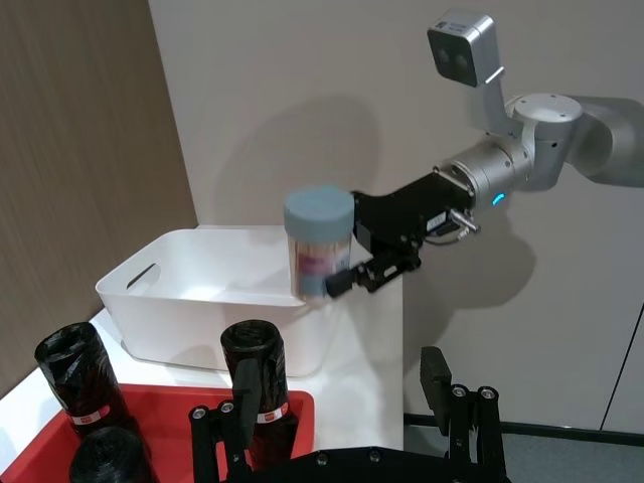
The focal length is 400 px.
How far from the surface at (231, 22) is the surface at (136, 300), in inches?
About 22.5 inches.
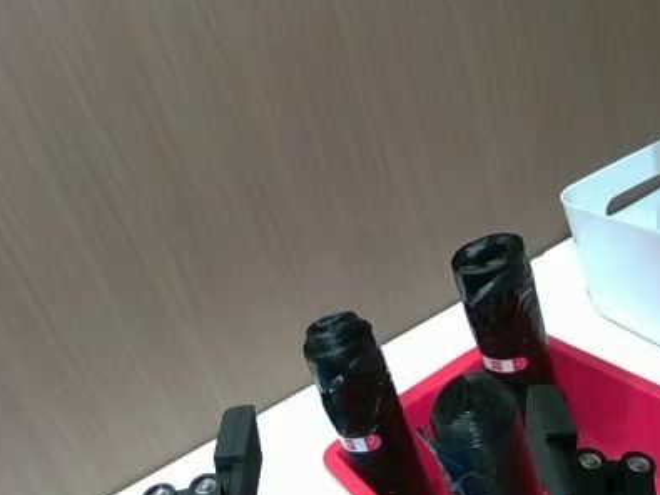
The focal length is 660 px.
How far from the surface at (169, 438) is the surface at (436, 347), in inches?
About 9.9 inches.
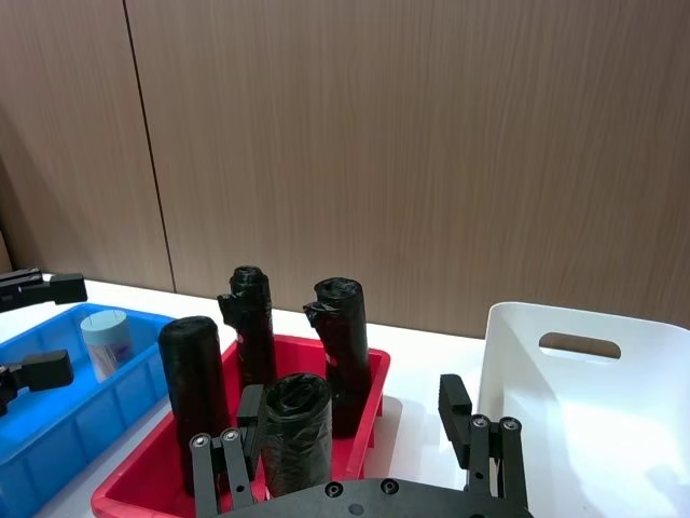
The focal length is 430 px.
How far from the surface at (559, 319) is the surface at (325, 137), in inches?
About 14.3 inches.
